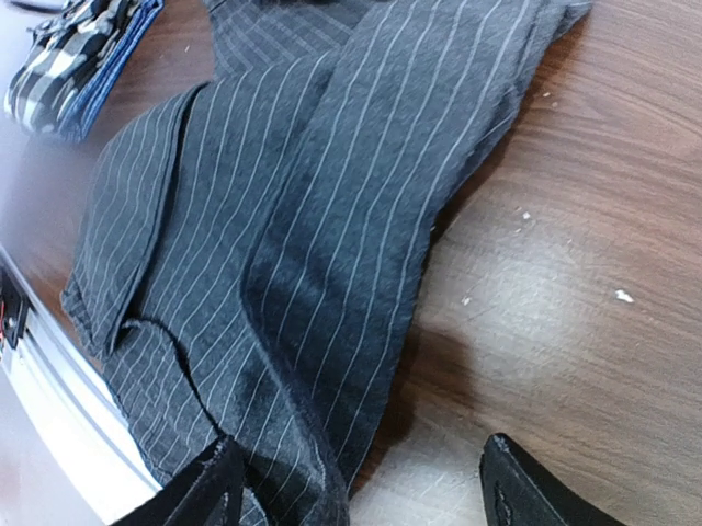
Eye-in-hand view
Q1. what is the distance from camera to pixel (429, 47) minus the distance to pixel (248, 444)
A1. -0.040 meters

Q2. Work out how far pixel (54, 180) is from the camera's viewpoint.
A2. 0.332 meters

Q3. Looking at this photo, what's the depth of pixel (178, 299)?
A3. 0.211 meters

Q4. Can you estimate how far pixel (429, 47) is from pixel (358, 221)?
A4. 0.079 meters

